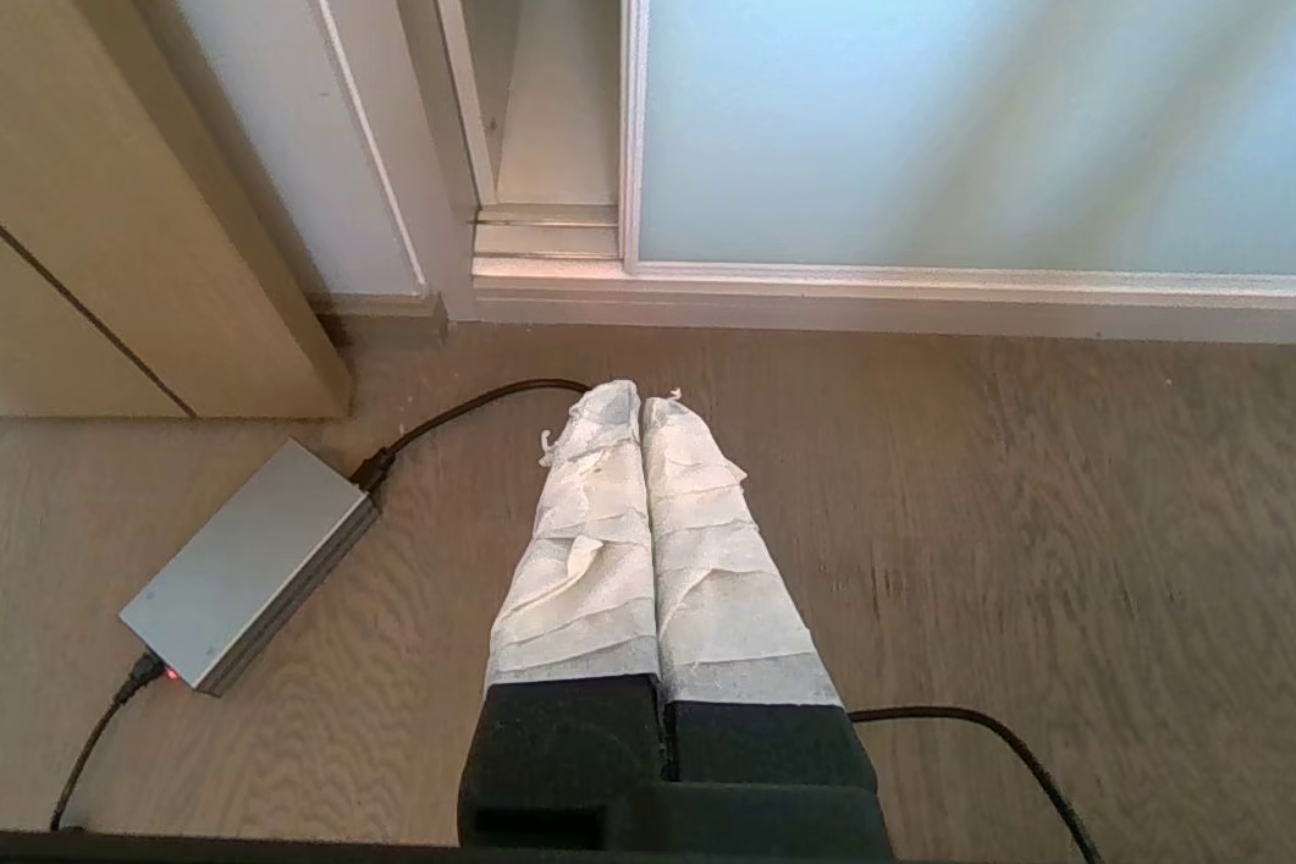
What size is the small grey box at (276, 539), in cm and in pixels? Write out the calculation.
Physical size ~ 20.6 cm
Endpoints: (163, 660), (337, 474)
Size in pixels = sqrt((337 - 163)**2 + (660 - 474)**2) = 255 px
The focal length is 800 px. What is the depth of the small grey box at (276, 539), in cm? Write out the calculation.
Distance = focal length * physical size / size in pixels = 800 * 20.6 / 255 = 64.6 cm
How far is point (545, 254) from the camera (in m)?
0.802
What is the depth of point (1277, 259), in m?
0.722
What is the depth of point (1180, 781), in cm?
63.9
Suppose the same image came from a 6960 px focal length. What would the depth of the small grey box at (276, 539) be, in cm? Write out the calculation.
Distance = focal length * physical size / size in pixels = 6960 * 20.6 / 255 = 562.3 cm
